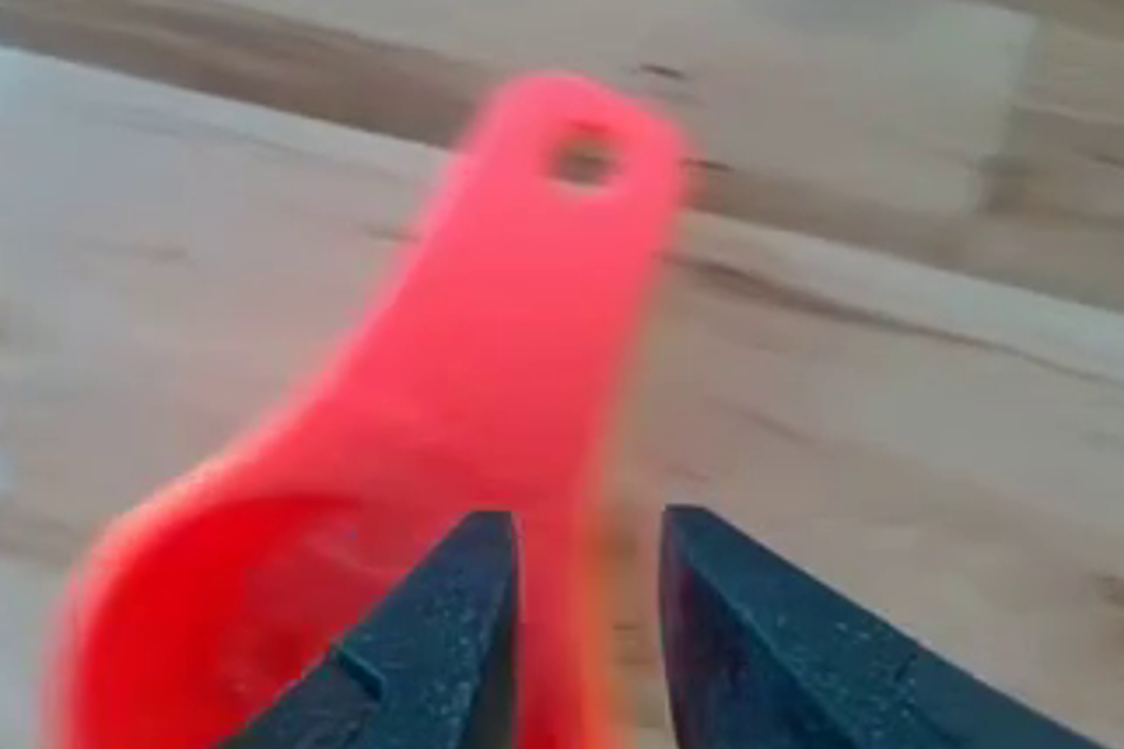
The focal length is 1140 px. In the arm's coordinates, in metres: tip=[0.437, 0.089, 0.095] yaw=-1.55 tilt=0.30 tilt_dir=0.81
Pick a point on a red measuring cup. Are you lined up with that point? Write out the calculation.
Red measuring cup: pixel (449, 421)
Where the gripper would land: (669, 383)
Gap right in the image: about -0.026 m
Gap up in the image: about 0.004 m
Image right, in the arm's axes = (cos(yaw), sin(yaw)) = (cos(-1.55), sin(-1.55)) = (0.021, -1.000)
Image up, in the arm's axes = (-sin(yaw), cos(yaw)) = (1.000, 0.021)
Move = gap right * image right + gap up * image up = -0.026 * (0.021, -1.000) + 0.004 * (1.000, 0.021) = (0.003, 0.026) m
New position = tip + move = (0.437, 0.089) + (0.003, 0.026) = (0.440, 0.115) m
Length of the move = sqrt(0.003^2 + 0.026^2) = 0.026 m
Lined up (within 0.02 m)? 0.026 >= 0.02, so no
